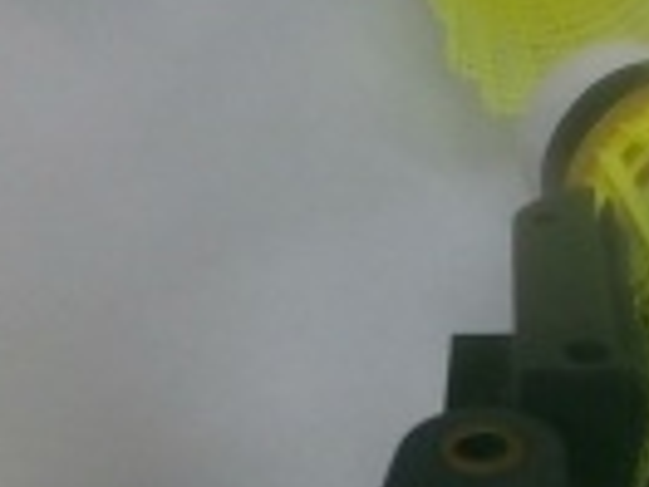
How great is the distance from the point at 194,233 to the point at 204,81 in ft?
0.13

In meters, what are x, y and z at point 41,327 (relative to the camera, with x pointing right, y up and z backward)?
(-0.047, -0.014, -0.195)

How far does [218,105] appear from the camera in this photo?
219mm

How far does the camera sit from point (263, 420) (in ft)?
0.56

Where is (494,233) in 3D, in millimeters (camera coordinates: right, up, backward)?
(30, 2, -182)

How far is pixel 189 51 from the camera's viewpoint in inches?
9.14

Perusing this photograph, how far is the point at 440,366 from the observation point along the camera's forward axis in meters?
0.17

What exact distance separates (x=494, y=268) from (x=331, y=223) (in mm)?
32

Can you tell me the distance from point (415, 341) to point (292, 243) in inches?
1.26

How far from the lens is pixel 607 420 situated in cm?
7.6

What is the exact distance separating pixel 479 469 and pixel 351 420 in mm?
99

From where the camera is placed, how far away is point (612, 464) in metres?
0.08

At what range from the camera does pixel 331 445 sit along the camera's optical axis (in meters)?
0.17

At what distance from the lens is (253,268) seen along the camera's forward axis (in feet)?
0.63

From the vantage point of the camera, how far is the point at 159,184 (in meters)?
0.21

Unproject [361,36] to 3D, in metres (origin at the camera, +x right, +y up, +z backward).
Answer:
(0.008, 0.043, -0.221)
